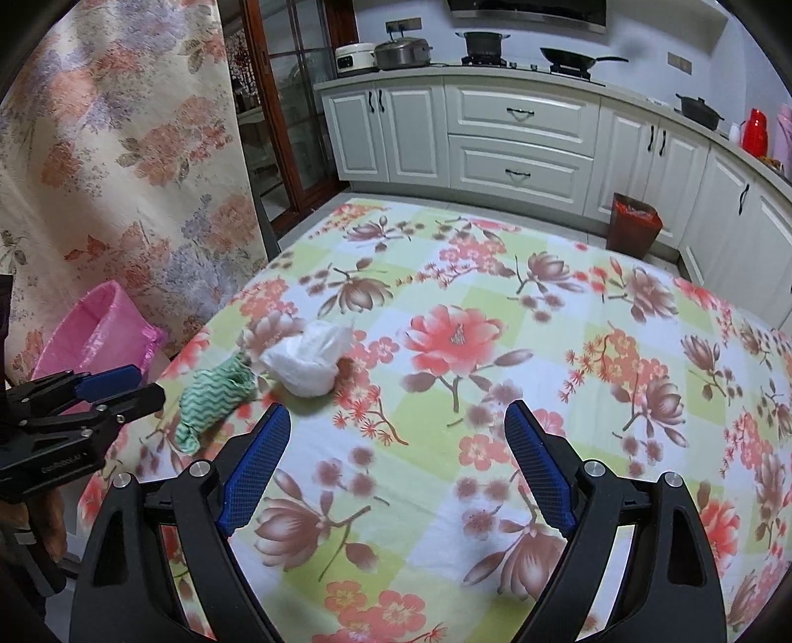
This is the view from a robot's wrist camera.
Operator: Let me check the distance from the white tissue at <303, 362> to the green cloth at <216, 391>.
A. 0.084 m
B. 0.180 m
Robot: A. 0.084 m
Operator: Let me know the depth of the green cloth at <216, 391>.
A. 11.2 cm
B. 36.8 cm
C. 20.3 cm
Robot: C. 20.3 cm
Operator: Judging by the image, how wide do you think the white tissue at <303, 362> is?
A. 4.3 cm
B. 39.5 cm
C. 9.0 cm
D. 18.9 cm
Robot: A. 4.3 cm
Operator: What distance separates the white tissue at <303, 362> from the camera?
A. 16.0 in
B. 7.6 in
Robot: B. 7.6 in
